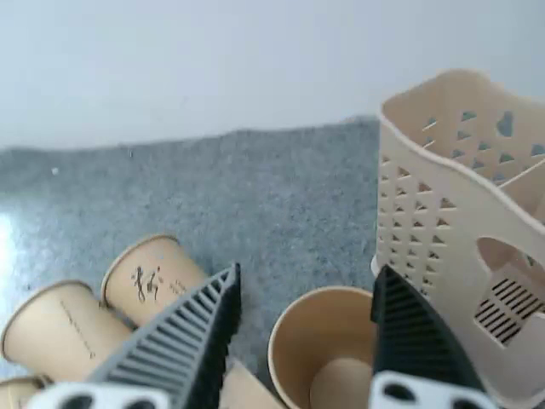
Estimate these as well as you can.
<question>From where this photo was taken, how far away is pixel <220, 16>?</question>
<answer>47.5cm</answer>
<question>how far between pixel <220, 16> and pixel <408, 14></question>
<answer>22.7cm</answer>
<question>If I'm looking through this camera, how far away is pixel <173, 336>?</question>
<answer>9.2cm</answer>
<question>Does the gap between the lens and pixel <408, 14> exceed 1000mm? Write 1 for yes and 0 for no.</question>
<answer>0</answer>
